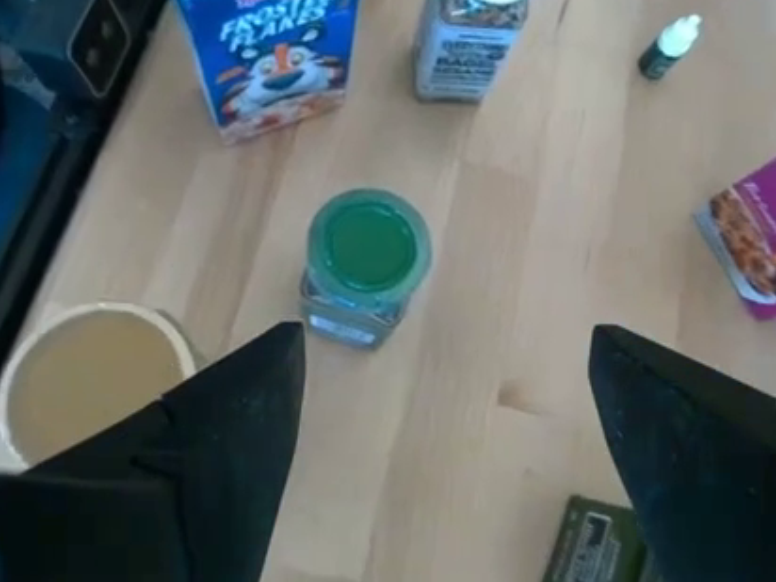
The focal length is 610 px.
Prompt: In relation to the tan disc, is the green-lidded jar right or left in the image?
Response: Right.

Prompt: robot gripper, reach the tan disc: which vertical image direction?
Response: Down.

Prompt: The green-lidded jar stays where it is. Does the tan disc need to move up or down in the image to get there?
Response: Up.

